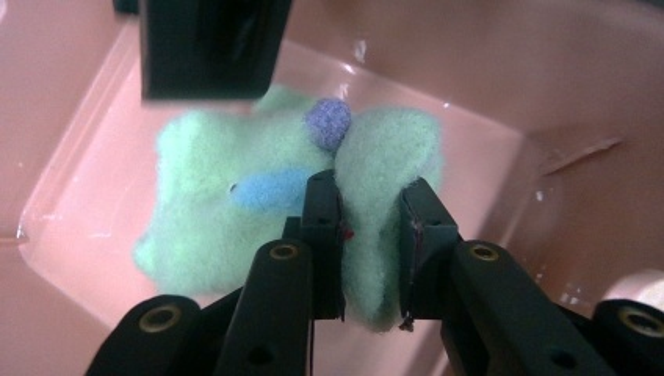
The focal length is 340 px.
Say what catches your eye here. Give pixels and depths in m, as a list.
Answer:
- pale green glove (376,191): 0.087 m
- pink tub (487,71): 0.123 m

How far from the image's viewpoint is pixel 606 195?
0.110m

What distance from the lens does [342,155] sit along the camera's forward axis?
94 mm

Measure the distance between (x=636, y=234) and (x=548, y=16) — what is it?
0.064 m

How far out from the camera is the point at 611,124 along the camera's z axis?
0.107 meters

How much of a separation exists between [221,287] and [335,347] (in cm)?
7.4

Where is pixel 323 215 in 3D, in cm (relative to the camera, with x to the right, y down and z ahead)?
(-0.2, 0.6, 7.7)

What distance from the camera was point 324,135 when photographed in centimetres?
9.6

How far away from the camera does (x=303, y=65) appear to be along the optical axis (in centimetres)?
17.2

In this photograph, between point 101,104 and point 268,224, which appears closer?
point 268,224

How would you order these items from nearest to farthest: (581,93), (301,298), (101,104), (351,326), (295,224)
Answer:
(301,298) → (295,224) → (581,93) → (351,326) → (101,104)

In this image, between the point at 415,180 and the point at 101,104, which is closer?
the point at 415,180

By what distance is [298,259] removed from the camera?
6.6cm

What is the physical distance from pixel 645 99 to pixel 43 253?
271 millimetres

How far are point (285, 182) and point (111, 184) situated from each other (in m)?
0.141

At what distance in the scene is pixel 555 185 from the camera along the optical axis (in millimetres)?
138

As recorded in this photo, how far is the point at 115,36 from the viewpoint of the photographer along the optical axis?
199 millimetres

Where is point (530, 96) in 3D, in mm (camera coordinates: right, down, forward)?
(72, -33, 122)
